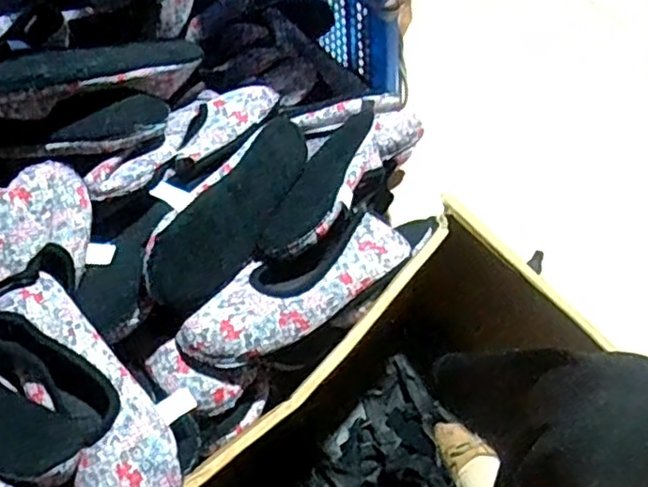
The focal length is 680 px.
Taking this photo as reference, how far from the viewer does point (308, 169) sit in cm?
78.0

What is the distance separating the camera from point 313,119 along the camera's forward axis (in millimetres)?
970

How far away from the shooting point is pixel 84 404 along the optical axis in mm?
590

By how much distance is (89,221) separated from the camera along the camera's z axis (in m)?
0.69

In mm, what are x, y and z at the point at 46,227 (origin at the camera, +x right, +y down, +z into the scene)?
(-276, -15, 675)

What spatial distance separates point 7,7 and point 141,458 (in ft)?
2.18

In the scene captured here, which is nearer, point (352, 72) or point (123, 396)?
point (123, 396)

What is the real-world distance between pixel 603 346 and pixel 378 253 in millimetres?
237

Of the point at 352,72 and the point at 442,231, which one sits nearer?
the point at 442,231

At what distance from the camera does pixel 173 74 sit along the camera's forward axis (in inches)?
31.24

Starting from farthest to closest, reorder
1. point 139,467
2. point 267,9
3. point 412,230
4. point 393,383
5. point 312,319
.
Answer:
point 267,9 > point 412,230 > point 393,383 > point 312,319 > point 139,467

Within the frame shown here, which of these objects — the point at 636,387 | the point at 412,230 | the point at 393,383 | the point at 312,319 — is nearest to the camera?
the point at 636,387

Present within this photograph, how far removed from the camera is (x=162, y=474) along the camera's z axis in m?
0.56

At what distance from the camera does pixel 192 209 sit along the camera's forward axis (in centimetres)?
65.0

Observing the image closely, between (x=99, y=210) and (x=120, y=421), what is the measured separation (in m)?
0.25

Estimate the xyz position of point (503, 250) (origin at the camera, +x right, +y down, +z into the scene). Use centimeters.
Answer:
(17.5, 0.7, 66.0)

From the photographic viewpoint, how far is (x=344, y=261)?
700mm

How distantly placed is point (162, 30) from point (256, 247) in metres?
0.42

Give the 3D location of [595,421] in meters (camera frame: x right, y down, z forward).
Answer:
(0.153, 0.100, 0.383)

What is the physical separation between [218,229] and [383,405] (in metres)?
0.31

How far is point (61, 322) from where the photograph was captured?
23.99 inches

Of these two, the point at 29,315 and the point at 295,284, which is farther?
the point at 295,284

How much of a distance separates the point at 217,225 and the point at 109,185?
134mm
